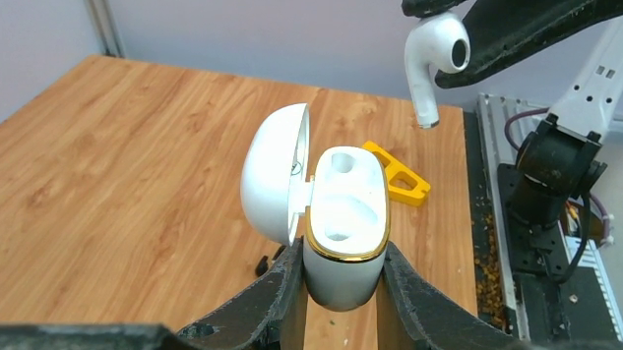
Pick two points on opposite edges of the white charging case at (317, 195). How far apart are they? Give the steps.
True size ≈ 4.9 cm
Edges: (260, 127), (380, 271)
Apparent size = √((380 - 260)² + (271 - 127)²) = 187 px
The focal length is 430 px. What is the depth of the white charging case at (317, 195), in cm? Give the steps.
Distance from the camera = focal length · true size / apparent size = 430 · 4.9 / 187 = 11.3 cm
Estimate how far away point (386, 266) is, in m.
0.117
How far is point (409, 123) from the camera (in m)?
0.717
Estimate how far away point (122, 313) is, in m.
0.434
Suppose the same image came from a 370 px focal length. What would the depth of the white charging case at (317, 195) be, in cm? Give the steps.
Distance from the camera = focal length · true size / apparent size = 370 · 4.9 / 187 = 9.7 cm
